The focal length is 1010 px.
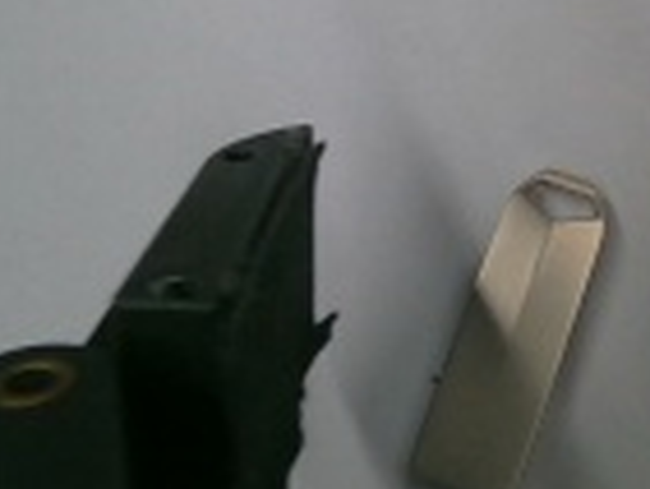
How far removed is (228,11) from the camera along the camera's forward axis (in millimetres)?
136

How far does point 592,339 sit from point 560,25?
0.04 m

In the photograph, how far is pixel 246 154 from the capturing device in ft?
0.30

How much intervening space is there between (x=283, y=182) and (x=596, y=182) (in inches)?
2.01

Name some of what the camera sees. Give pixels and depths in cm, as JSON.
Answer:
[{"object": "plain silver metal stick", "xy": [514, 343], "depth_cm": 11.6}]

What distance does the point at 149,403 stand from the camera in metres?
0.07

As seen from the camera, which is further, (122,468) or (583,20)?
(583,20)

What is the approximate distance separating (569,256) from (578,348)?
0.035 feet

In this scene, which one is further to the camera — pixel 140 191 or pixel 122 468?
pixel 140 191

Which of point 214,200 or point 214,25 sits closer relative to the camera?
point 214,200

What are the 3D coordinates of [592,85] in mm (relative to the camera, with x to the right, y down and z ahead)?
(34, -20, 124)

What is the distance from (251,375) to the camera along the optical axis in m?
0.07

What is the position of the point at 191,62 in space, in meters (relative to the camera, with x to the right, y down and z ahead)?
(-0.018, -0.025, 0.135)

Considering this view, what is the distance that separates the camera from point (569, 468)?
11.3 centimetres

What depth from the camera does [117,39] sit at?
13.8cm

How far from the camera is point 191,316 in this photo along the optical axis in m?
0.07

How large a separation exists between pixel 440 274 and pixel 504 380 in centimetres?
1.5

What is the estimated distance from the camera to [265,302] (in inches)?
3.02
